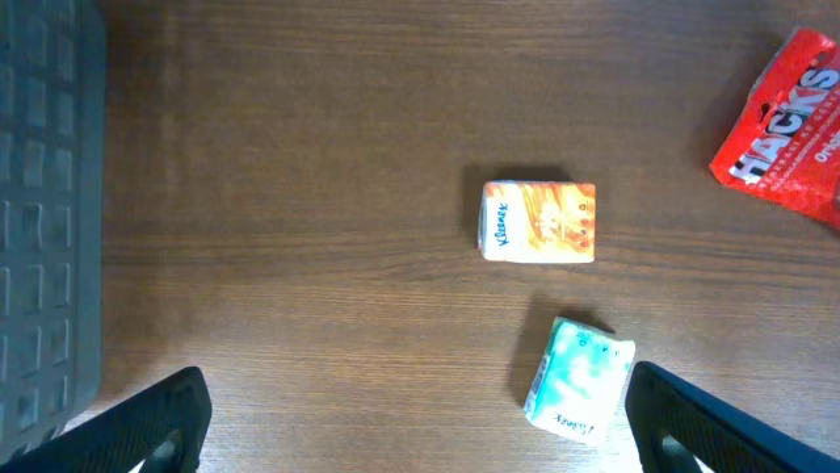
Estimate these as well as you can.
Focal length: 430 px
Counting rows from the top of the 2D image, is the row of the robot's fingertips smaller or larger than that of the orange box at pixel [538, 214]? larger
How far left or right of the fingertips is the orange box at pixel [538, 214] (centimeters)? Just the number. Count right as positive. +8.1
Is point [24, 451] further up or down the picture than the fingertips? down
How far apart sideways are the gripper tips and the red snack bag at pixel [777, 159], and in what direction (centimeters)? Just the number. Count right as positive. +24.6
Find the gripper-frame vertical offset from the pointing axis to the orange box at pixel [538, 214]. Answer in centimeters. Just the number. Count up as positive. -4.2
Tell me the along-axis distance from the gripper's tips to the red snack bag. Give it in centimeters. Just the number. 21.5
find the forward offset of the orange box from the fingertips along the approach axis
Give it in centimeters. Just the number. 19.7
